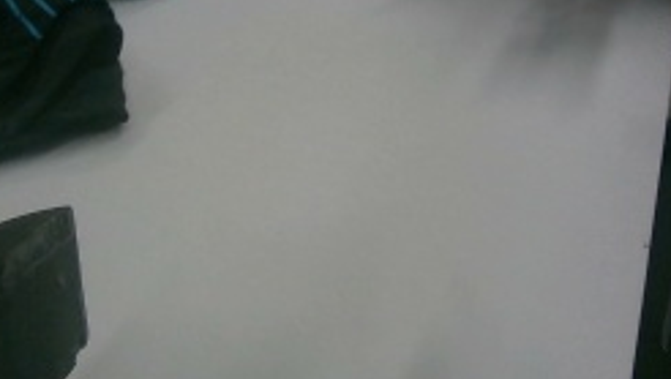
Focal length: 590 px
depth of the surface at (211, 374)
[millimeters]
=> about 181 mm
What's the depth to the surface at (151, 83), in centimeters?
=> about 28.1 cm
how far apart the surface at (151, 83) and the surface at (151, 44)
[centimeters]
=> about 3.4 cm
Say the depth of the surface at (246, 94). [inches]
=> about 11.1 in
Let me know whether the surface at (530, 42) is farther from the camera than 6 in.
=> yes
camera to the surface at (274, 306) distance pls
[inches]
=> about 7.9 in
